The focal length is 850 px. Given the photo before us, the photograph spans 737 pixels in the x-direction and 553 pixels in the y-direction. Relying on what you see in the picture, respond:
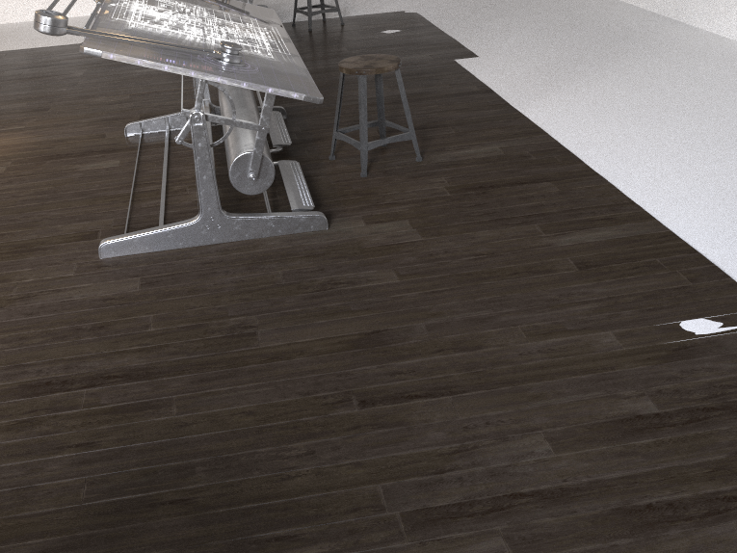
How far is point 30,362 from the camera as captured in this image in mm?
2867

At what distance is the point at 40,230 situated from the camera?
388 centimetres

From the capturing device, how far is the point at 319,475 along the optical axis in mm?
2287

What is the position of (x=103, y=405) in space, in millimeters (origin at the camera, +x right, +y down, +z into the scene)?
(-821, 398, 2623)

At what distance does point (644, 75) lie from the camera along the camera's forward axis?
5603mm

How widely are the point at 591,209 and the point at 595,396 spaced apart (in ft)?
4.58

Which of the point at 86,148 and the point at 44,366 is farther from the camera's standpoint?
the point at 86,148

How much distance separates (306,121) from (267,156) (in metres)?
1.58

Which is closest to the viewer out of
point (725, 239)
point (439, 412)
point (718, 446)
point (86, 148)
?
point (718, 446)

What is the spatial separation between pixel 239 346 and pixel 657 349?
1365mm

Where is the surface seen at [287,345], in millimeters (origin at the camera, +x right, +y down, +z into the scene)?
(-274, 233, 2880)

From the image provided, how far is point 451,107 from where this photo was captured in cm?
522

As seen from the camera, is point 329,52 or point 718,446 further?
point 329,52

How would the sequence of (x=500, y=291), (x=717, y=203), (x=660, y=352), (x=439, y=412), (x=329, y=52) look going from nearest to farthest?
(x=439, y=412) < (x=660, y=352) < (x=500, y=291) < (x=717, y=203) < (x=329, y=52)

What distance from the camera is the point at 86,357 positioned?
113 inches

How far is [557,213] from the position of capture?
3723 mm

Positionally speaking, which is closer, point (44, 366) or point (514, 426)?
point (514, 426)

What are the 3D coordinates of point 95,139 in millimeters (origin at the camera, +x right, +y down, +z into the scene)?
(-1641, -826, 5073)

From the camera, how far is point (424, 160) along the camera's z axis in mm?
4415

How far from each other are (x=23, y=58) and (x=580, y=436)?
256 inches

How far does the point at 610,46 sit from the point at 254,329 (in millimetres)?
4439

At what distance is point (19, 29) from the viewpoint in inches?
337

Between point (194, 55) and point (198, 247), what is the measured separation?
0.80 meters
